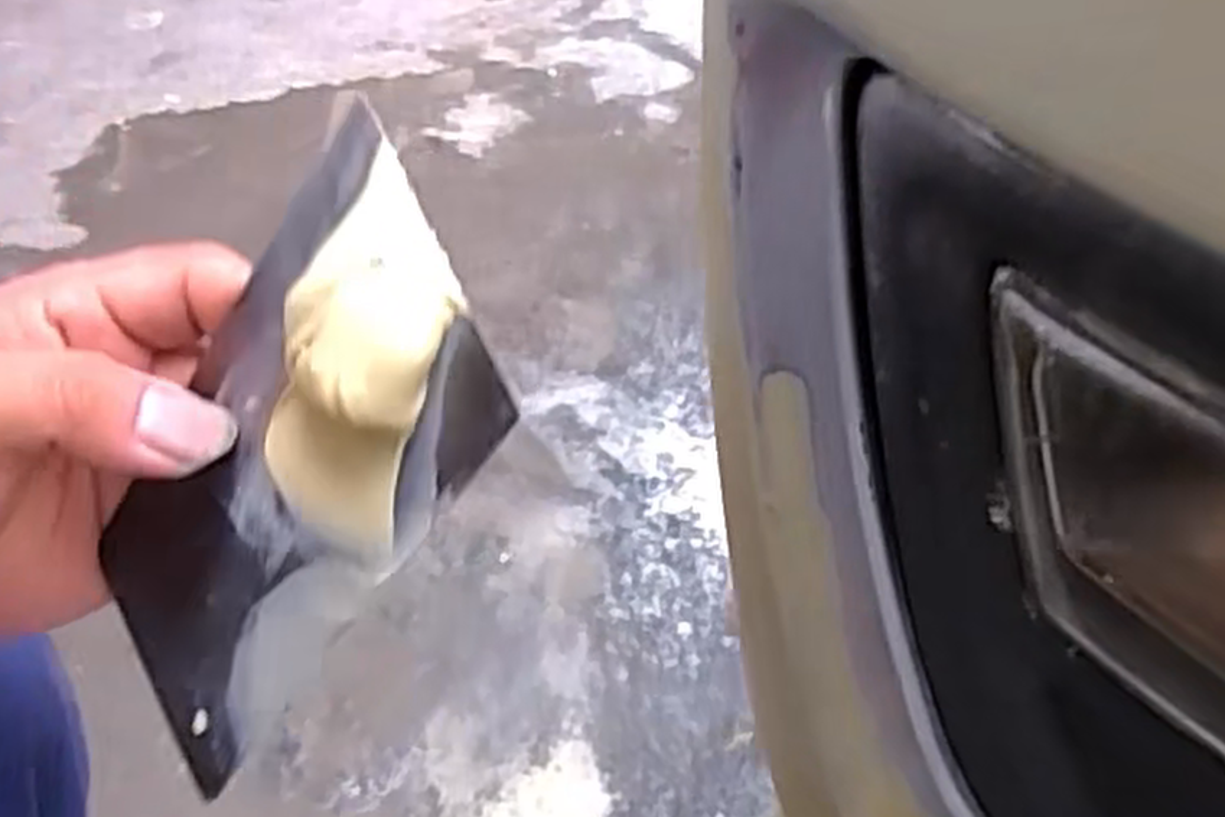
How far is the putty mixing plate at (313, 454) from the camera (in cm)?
23.8
